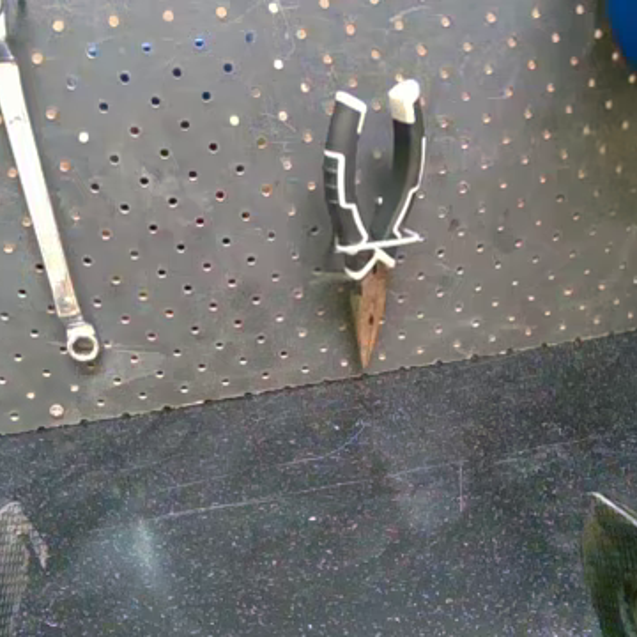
Which way is the pegboard at pixel (x=632, y=204), left or right of the gripper jaws? Tell me briefly. -> Easy: right.
Distance the end effector must still advance to draw level with the pegboard at pixel (x=632, y=204)? Tell me briefly. -> The pegboard at pixel (x=632, y=204): 29.9 centimeters.
